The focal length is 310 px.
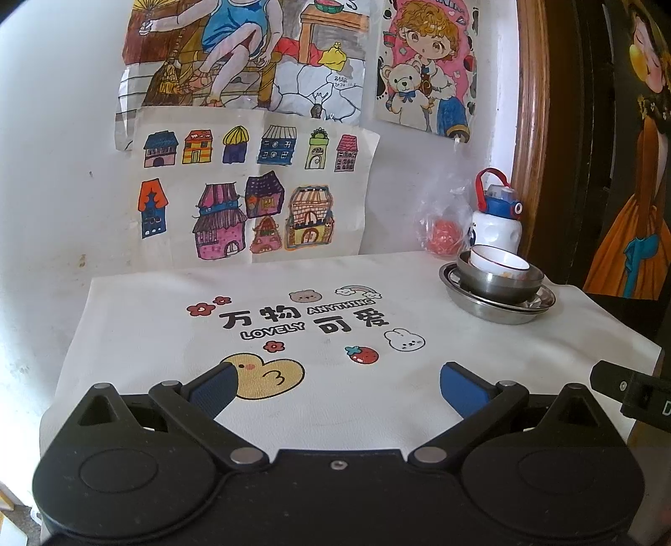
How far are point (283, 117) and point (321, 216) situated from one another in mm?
169

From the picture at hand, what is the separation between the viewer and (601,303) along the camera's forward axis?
76.3 centimetres

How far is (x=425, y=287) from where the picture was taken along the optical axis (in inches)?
17.30

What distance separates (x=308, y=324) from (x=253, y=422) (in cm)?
14.2

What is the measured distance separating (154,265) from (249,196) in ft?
0.560

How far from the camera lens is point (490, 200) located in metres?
0.533

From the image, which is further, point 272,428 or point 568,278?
point 568,278

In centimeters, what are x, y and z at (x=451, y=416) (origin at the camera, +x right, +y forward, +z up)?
(8.5, 21.2, -9.5)

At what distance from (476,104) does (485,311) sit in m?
0.492

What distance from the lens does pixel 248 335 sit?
0.950 feet

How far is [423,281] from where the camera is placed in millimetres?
463

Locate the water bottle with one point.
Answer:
[497, 219]

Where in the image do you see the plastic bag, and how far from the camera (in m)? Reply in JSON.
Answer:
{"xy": [442, 219], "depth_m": 0.574}

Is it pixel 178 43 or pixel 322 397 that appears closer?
pixel 322 397

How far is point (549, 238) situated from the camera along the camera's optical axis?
0.620 m

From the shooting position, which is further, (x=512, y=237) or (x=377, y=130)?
(x=512, y=237)

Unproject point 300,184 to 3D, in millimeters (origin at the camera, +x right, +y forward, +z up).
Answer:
(-58, 459, 160)

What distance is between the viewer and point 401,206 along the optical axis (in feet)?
1.850

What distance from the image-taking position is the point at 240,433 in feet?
0.598
